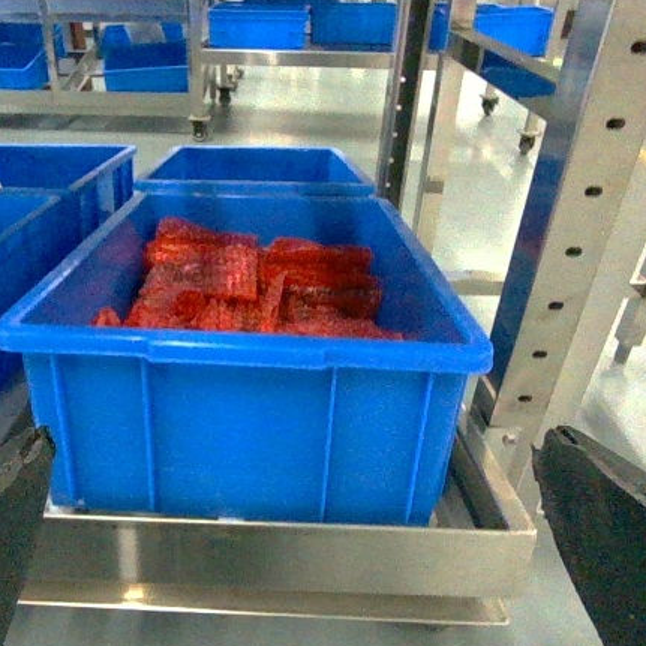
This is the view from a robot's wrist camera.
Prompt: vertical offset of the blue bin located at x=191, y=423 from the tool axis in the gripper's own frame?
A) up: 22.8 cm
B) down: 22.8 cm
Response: B

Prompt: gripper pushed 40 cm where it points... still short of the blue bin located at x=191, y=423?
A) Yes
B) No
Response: B

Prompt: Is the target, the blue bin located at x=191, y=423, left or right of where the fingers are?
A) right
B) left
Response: B

